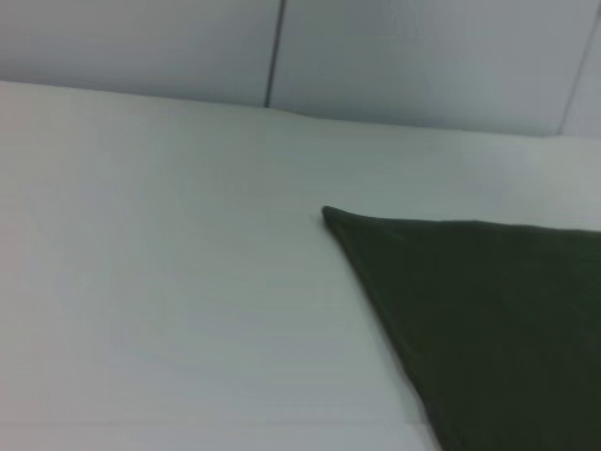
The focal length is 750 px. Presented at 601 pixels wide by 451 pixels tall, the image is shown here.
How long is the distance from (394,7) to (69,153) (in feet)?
1.42

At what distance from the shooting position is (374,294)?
522mm

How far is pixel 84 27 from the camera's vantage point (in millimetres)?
834

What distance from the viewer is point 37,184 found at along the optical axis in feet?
1.98

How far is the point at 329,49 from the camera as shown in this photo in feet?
2.97

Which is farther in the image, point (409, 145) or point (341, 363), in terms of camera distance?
point (409, 145)

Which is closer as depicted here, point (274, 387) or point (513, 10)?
point (274, 387)

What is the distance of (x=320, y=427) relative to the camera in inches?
14.95

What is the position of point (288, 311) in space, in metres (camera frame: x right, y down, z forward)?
(-0.007, 0.056, 0.482)

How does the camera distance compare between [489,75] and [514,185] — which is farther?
[489,75]

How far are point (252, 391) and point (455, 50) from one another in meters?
0.66

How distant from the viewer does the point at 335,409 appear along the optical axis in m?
0.40

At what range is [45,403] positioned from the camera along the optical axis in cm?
35.9

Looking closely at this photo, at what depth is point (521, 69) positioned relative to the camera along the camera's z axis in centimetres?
96.6

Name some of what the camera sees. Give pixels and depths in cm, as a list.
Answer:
- shirt (512, 327): 51.0 cm

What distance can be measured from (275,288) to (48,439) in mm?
204

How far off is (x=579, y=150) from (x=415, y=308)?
0.55m

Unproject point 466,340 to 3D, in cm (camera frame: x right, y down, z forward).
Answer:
(10.6, 7.4, 48.5)
